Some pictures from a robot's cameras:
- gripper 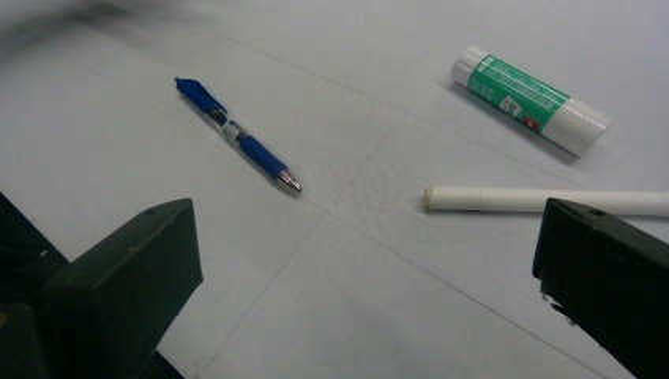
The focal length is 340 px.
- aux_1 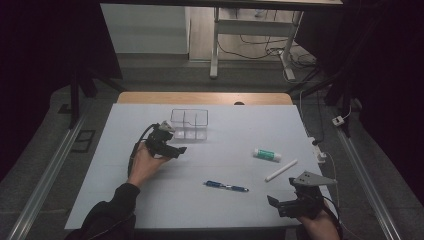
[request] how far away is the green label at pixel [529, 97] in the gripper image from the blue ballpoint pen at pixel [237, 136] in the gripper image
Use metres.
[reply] 0.185 meters
